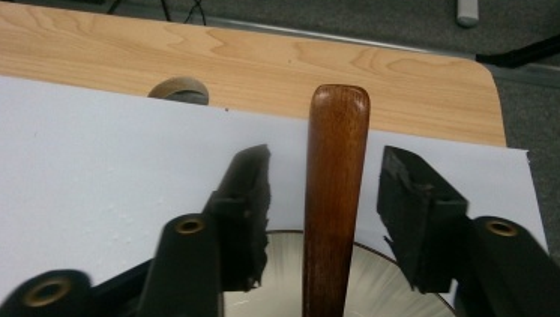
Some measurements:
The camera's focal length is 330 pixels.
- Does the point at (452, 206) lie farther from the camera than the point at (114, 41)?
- No
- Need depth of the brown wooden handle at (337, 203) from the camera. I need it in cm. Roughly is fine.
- 8 cm
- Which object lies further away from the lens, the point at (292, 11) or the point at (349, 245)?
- The point at (292, 11)
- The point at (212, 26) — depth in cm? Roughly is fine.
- 121 cm
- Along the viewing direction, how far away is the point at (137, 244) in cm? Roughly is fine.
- 19 cm
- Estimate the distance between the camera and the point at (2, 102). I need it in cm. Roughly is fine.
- 24 cm
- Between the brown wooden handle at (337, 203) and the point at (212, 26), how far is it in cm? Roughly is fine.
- 126 cm
